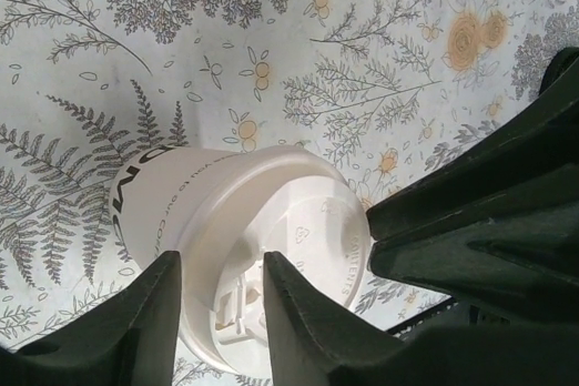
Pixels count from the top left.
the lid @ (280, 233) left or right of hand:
right
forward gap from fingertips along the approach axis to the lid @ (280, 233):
1.2 centimetres
